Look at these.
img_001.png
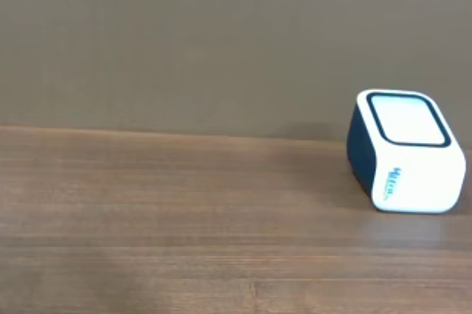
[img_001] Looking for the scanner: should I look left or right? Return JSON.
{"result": "right"}
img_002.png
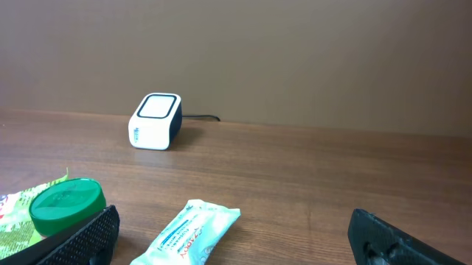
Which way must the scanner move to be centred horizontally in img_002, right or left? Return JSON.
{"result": "right"}
